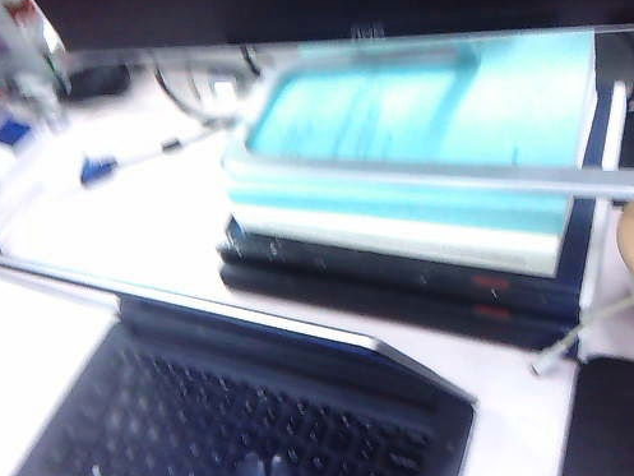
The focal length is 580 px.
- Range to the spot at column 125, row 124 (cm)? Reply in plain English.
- Around 74.1 centimeters.
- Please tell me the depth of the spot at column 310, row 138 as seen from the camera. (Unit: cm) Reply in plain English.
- Somewhere near 46.4 centimeters.
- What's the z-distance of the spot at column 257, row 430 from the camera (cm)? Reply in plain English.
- Somewhere near 41.1 centimeters.
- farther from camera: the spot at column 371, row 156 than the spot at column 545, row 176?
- Yes
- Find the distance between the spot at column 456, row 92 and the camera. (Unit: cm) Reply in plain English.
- 44.3 centimeters or so.
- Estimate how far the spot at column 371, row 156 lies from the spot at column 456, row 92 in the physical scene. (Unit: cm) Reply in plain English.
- Roughly 8.4 centimeters in a straight line.
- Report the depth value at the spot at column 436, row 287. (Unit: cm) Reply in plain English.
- Somewhere near 41.1 centimeters.
